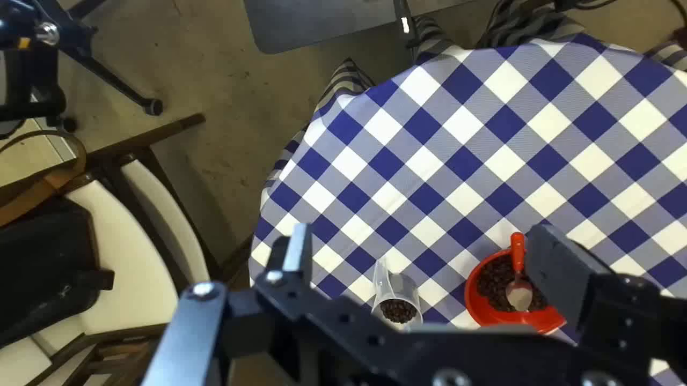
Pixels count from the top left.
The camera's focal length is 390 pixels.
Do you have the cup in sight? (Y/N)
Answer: Y
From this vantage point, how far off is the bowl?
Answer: 0.647 m
